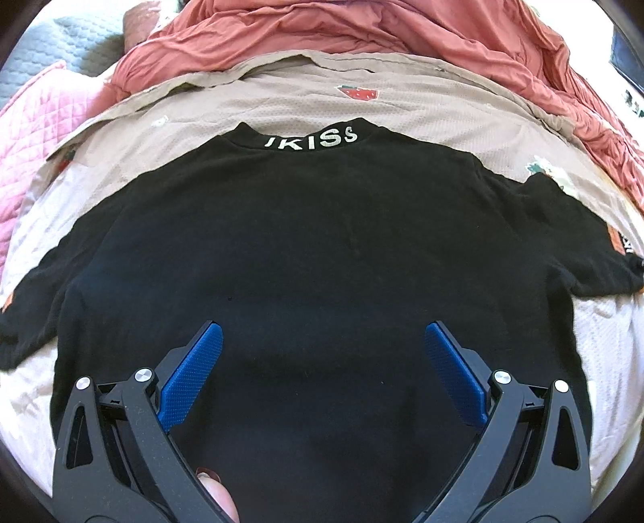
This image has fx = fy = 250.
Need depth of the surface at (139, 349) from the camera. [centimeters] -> 11.4
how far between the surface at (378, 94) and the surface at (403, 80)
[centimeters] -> 10.9
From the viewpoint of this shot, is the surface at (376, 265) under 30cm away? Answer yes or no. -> Yes
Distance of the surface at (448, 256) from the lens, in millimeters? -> 151
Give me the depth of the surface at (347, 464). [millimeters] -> 84
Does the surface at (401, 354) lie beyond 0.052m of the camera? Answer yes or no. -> Yes
